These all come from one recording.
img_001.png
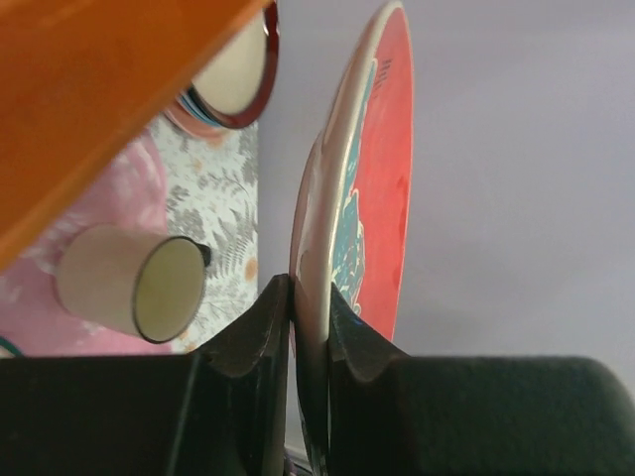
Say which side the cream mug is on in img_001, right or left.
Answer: Left.
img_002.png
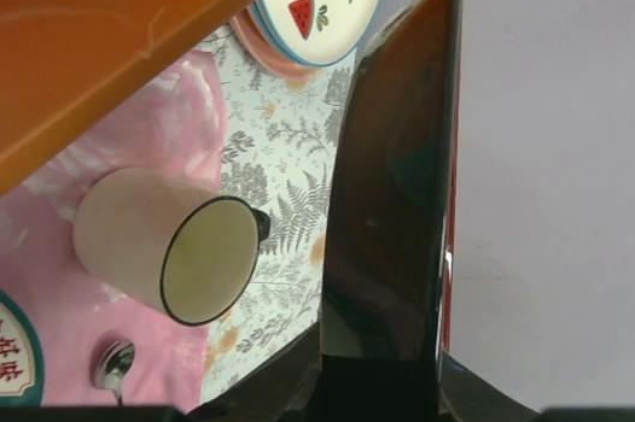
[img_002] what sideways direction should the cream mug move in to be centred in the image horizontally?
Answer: Right.
